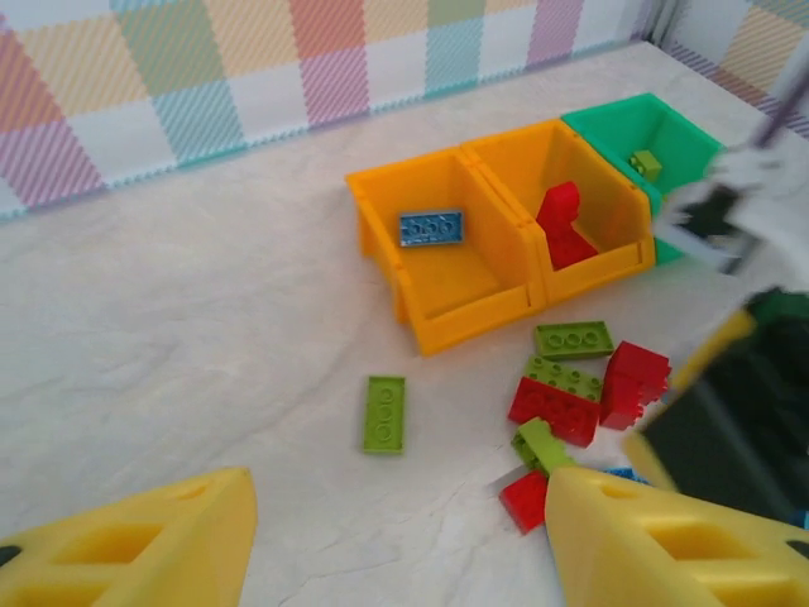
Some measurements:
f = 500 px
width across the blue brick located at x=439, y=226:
3 centimetres
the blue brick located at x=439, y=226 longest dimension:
6 centimetres
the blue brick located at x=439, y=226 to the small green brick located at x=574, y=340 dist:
17 centimetres
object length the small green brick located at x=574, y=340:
7 centimetres
